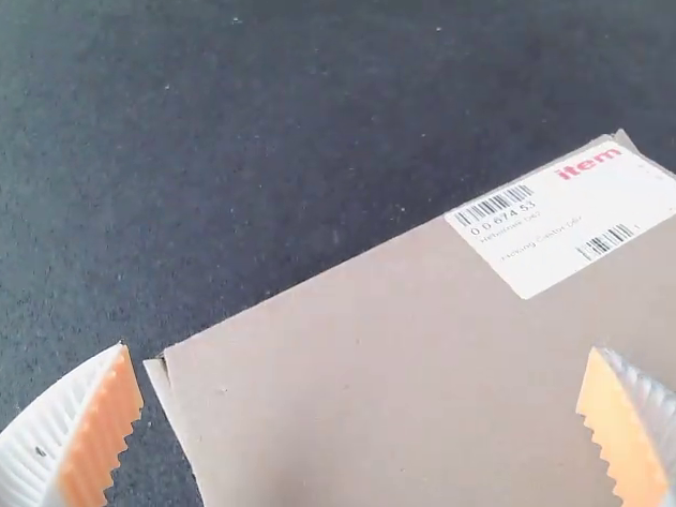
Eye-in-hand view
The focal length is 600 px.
Which of these is closer to the viewer: the white label located at (561,217) or the surface at (193,318)? Answer in a sentence.

Of the white label located at (561,217) and the surface at (193,318), nearest the camera position is the white label located at (561,217).

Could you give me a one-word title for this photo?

Package

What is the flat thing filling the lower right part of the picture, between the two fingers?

A cardboard box

Tell me how far into the scene the surface at (32,322) sits, measured from the camera. Answer in a sentence.

The surface at (32,322) lies at roughly 10.4 inches from the camera.

What's the depth of the surface at (289,55) in this frame? Answer in a sentence.

The photo places the surface at (289,55) at a depth of 12.4 inches.

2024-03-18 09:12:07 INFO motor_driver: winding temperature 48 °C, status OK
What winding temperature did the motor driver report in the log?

The motor driver reported a winding temperature of 48 °C.

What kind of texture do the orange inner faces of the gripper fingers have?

Ridged, with saw-like teeth

